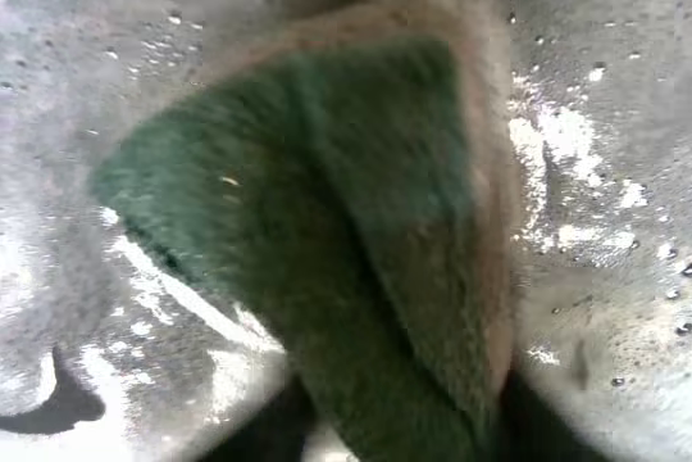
**Test item: indicate whether the sponge at pixel <309, 188> is located left or right of the gripper. Use a full sentence.**
The sponge at pixel <309, 188> is positioned to the gripper's left.

